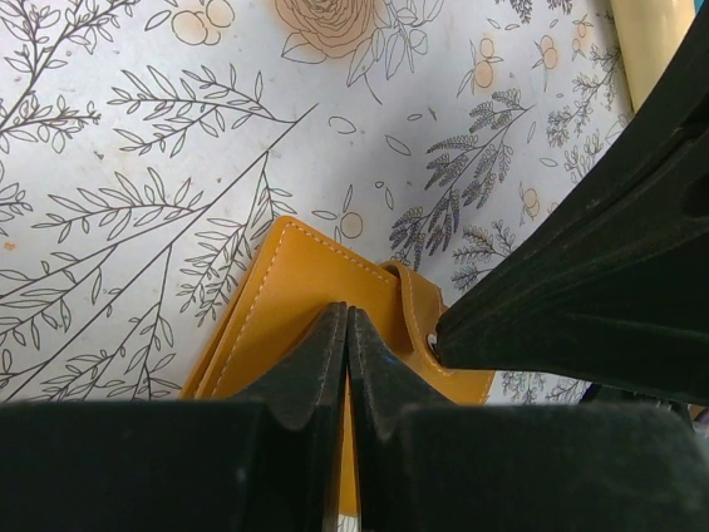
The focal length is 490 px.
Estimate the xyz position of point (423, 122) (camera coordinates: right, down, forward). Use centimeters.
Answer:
(2.6, -5.4, 18.4)

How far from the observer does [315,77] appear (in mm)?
156

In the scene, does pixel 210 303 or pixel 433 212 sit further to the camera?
pixel 433 212

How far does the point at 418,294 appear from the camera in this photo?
163 millimetres

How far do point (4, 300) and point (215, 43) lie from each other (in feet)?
0.28

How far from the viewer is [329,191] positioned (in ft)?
0.54

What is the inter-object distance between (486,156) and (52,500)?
7.85 inches

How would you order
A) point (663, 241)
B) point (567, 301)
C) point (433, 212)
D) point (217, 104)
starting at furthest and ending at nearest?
point (433, 212), point (217, 104), point (567, 301), point (663, 241)

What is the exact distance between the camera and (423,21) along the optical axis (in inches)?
7.07

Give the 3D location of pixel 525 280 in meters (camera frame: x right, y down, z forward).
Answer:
(0.042, 0.004, 0.121)

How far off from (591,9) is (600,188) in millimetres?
179

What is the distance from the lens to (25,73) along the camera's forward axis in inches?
4.44

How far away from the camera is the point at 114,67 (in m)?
0.12

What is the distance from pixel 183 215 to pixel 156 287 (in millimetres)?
21

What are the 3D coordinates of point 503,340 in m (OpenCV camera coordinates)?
(0.040, 0.020, 0.133)

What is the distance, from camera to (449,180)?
194 mm

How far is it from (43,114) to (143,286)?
0.05 metres

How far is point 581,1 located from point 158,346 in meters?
0.24

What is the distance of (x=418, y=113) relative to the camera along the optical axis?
0.18 m

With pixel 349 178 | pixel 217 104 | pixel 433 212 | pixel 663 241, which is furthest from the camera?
pixel 433 212

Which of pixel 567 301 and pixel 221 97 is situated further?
pixel 221 97

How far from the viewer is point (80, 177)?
121mm

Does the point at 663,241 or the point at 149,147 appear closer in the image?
the point at 663,241
